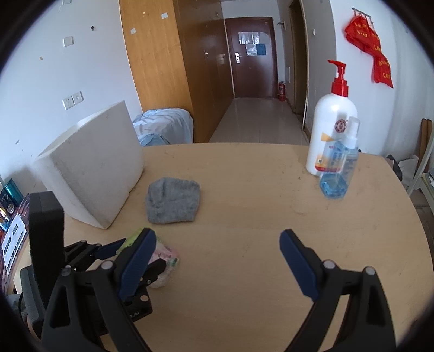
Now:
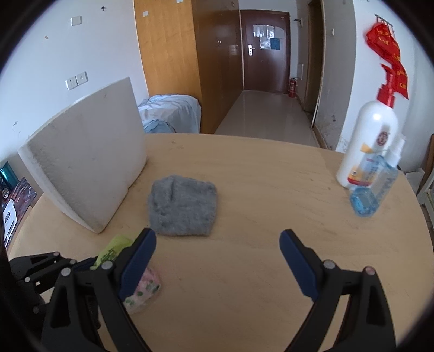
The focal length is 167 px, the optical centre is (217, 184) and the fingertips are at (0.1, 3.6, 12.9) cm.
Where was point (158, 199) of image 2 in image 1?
[153, 197]
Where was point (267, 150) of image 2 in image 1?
[245, 151]
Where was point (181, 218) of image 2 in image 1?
[171, 209]
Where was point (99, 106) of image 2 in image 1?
[102, 126]
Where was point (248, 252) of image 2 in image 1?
[227, 231]
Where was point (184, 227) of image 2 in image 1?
[173, 216]
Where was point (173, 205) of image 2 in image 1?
[165, 200]
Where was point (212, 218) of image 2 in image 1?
[196, 207]
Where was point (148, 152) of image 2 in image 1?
[145, 163]
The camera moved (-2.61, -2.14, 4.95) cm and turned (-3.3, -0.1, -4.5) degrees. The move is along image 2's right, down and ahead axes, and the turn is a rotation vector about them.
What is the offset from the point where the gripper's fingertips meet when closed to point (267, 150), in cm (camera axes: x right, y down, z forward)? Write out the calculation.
Match in image 1: (245, 151)
Lens distortion: too large to triangulate
Depth by eye ≈ 28.4 cm
Right of the camera ≈ 8.9 cm
Down from the camera ≈ -6.1 cm
Offset = (right, down, depth) − fingertips = (8.9, -6.1, 28.4) − (0.1, 3.6, 12.9) = (8.8, -9.7, 15.5) cm
Is that point where the fingertips would close? no
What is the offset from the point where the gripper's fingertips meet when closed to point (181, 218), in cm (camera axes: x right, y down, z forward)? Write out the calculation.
Match in image 1: (171, 209)
Lens distortion: small
Corrected for the turn = (171, 209) rotated by (3.3, 0.1, 4.5) degrees = (170, 196)
Shift in y = 196 − 218 = -22 px
Pixels from centre = 196 − 184 = 12 px
Depth = (focal length × move down − pixels from centre × move ahead) / shift = (167 × (-2.14) − 12 × 4.95) / (-22) = (-357.38 − 59.4) / (-22) = -416.78 / (-22) = 18.9 cm
Right of the camera ≈ -4.3 cm
Down from the camera ≈ 4.0 cm
Offset = (right, down, depth) − fingertips = (-4.3, 4.0, 18.9) − (0.1, 3.6, 12.9) = (-4.4, 0.4, 6.0) cm
Is that point where the fingertips would close? no
